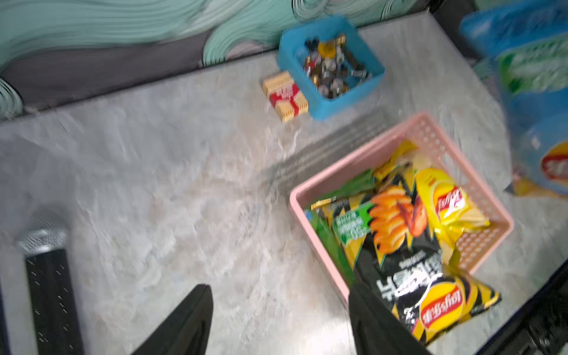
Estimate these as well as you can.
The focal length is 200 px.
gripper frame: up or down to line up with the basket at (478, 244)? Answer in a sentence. In the gripper frame, the vertical direction toward the basket at (478, 244) is down.
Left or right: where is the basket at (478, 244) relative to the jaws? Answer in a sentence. Measured against the claw, the basket at (478, 244) lies right.
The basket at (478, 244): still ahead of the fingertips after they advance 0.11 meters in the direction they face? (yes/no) yes
